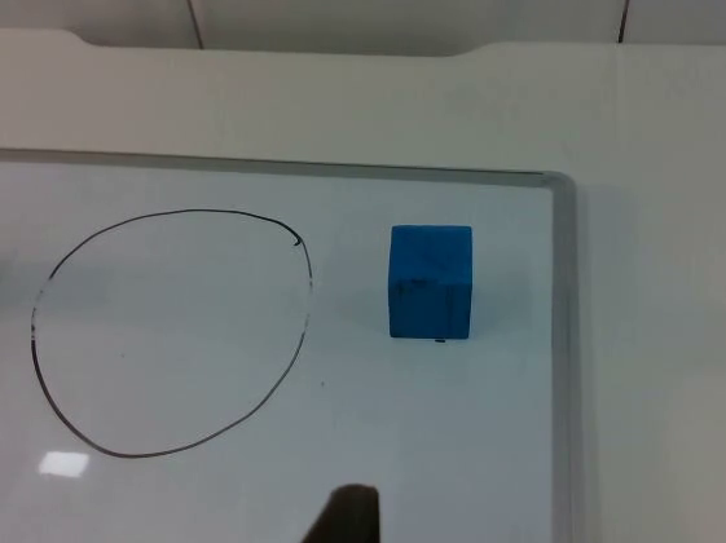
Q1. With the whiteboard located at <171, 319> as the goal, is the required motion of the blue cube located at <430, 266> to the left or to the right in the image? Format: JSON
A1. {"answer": "left"}

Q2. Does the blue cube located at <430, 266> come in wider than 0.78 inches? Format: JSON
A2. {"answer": true}

